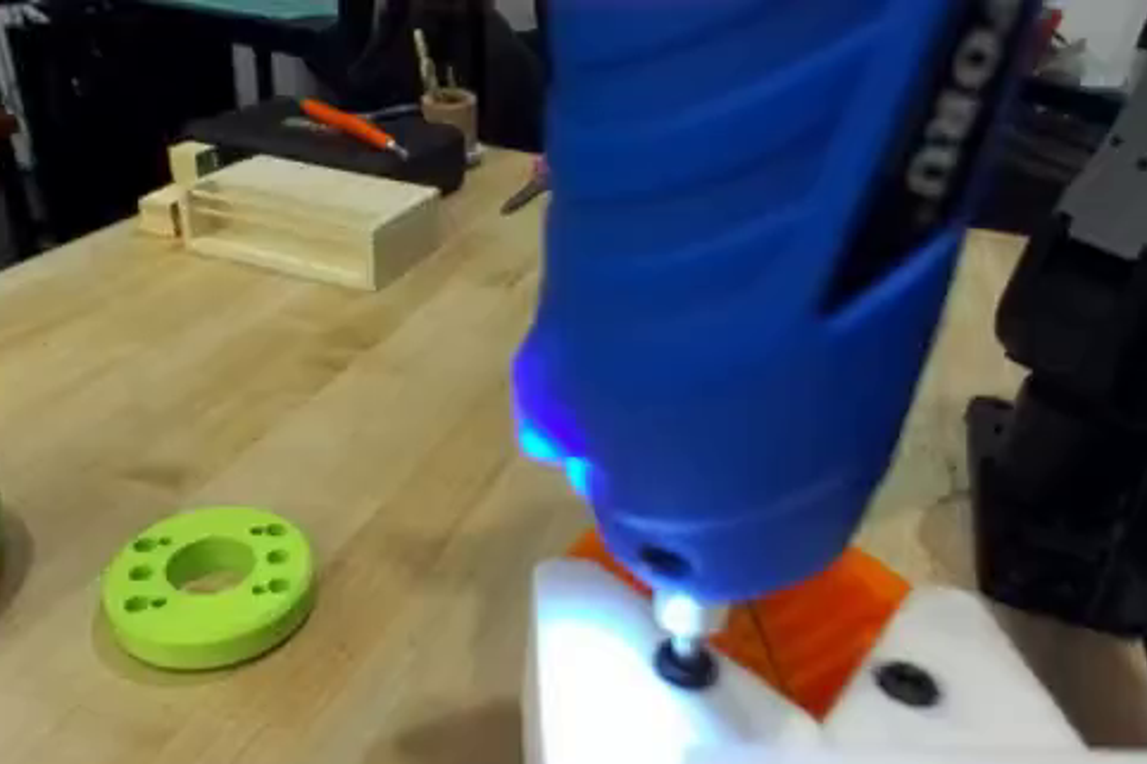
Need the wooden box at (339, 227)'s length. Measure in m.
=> Best guess, 0.211 m.
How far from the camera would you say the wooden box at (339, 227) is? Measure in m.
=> I'd estimate 0.668 m.
